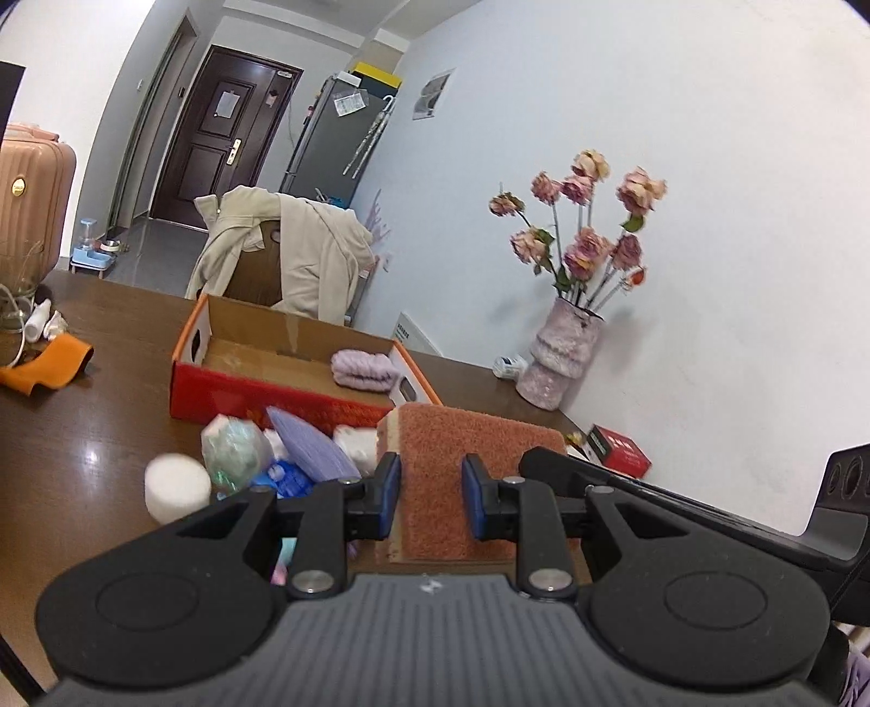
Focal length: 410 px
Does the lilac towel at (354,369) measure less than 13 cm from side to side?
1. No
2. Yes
2.

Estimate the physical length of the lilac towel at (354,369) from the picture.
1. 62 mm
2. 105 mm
2.

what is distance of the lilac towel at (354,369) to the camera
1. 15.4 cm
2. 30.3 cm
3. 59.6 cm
3.

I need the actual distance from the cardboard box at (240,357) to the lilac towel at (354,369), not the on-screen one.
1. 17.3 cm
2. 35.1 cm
1.

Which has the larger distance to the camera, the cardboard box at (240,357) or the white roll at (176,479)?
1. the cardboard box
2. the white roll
1.

